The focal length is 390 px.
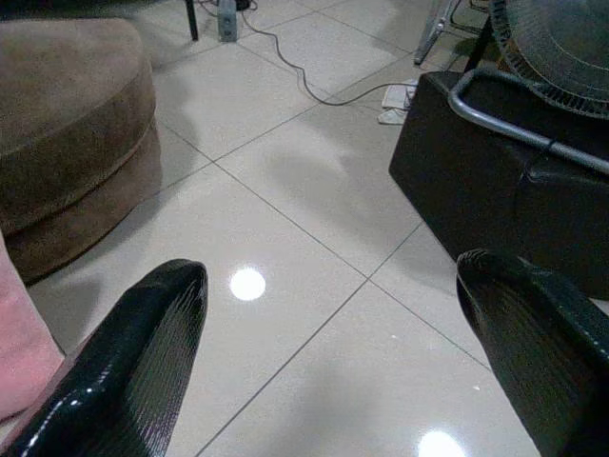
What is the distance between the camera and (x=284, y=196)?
1021 millimetres

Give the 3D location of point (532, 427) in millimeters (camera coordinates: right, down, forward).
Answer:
(46, 41, 78)

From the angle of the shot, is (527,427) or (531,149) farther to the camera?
(531,149)

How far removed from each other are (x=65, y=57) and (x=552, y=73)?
82.9 cm

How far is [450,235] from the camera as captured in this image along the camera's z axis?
2.997ft

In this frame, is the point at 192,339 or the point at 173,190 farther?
the point at 173,190

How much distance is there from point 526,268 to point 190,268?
0.238ft

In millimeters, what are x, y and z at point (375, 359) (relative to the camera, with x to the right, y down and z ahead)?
(141, 261, 758)

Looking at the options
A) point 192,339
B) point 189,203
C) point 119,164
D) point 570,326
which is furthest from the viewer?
point 189,203

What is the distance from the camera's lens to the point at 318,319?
80.3 cm

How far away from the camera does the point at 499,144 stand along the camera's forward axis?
2.364 ft

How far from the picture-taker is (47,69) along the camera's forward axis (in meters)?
0.625

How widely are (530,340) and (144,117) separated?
0.876 meters

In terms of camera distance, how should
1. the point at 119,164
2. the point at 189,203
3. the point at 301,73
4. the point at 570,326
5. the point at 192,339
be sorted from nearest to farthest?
the point at 570,326 < the point at 192,339 < the point at 119,164 < the point at 189,203 < the point at 301,73

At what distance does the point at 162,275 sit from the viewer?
8.2 centimetres

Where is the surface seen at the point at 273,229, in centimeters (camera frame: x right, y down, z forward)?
(-7.3, 1.0, 94.6)

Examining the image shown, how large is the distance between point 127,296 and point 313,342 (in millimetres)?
733

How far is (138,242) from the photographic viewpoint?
2.926 ft

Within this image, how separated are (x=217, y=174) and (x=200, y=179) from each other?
0.157ft

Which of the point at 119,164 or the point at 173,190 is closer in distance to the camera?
the point at 119,164

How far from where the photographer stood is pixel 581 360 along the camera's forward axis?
0.207ft

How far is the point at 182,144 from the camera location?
3.717 ft

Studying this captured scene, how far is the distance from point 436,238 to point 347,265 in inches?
9.76
